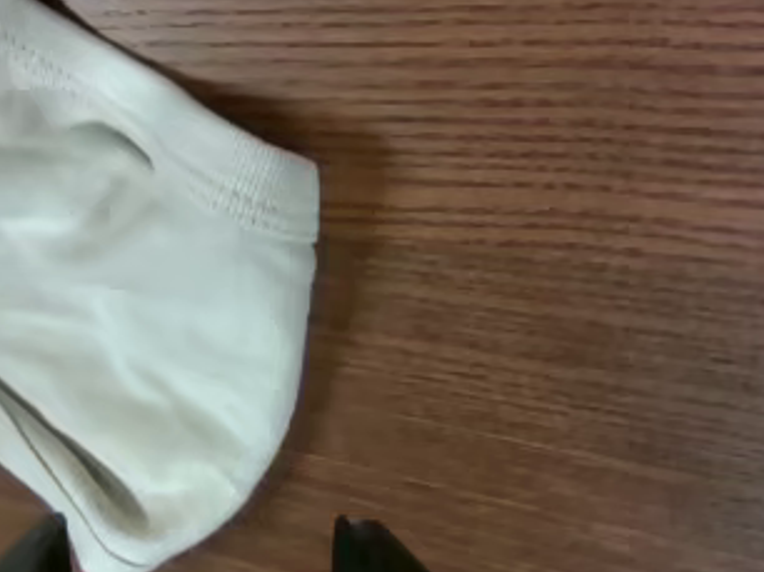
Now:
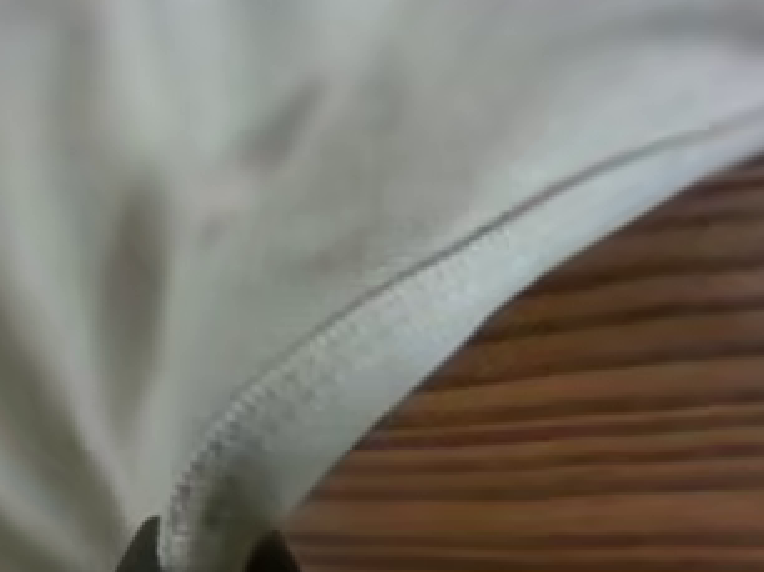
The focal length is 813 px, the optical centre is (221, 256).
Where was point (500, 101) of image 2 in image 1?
out of view
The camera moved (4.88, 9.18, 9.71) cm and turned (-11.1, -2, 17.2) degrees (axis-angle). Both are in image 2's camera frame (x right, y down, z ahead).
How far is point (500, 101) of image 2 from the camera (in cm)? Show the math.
In image 1: out of view, so can't triangulate
Depth: about 10.7 cm
